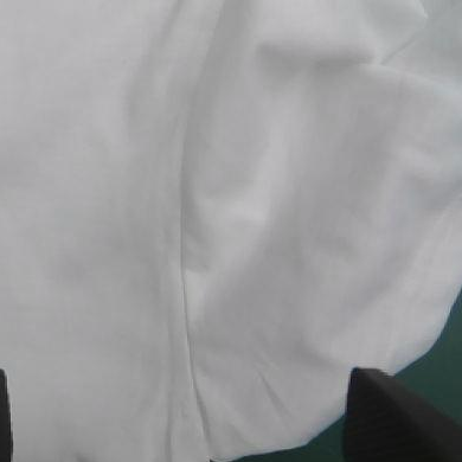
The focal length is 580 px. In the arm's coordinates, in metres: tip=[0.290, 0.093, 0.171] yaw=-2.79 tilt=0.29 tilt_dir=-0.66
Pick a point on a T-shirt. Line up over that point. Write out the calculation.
T-shirt: pixel (174, 212)
Where the gripper would land: (210, 314)
Error right in the picture ≈ -0.013 m
Error up in the picture ≈ 0.038 m
Picture right, in the arm's axes = (cos(yaw), sin(yaw)) = (cos(-2.79), sin(-2.79)) = (-0.939, -0.344)
Picture up, in the arm's axes = (-sin(yaw), cos(yaw)) = (0.344, -0.939)
Move = error right · picture right + error up · picture up = -0.013 · (-0.939, -0.344) + 0.038 · (0.344, -0.939) = (0.025, -0.031) m
New position = tip + move = (0.290, 0.093) + (0.025, -0.031) = (0.315, 0.062) m
Distance to move = √(0.025² + (-0.031)²) = 0.040 m
Already lined up (within 0.02 m)? 0.040 ≥ 0.02, so no
